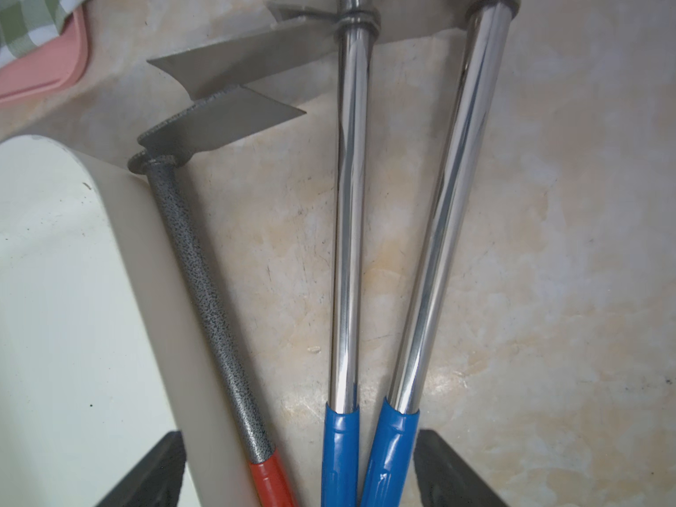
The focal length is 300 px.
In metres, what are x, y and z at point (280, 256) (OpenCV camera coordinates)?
(-0.047, 0.002, 0.230)

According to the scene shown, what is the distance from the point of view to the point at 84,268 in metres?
0.237

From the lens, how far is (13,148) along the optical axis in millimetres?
155

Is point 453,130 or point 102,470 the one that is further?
point 102,470

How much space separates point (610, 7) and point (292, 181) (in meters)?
0.211

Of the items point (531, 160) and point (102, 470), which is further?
point (102, 470)

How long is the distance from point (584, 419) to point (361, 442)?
0.500 feet

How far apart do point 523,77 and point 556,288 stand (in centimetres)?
12.8

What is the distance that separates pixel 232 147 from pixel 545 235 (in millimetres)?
226

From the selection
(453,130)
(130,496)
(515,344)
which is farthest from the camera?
(515,344)

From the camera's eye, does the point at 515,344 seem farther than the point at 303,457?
No

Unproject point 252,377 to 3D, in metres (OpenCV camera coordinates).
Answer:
(-0.073, 0.097, 0.241)

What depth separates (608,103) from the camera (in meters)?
0.204

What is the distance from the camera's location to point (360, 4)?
178 mm

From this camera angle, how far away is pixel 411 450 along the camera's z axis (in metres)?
0.211

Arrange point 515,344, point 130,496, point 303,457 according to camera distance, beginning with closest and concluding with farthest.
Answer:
point 130,496
point 515,344
point 303,457

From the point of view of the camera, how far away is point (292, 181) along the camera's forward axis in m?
0.224

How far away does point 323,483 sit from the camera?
0.220m

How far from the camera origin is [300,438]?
24.3cm

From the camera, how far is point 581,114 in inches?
8.08

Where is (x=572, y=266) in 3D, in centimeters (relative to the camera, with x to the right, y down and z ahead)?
(14.9, 0.8, 21.3)

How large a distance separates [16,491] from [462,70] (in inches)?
19.32

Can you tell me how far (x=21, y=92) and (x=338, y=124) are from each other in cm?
28.2
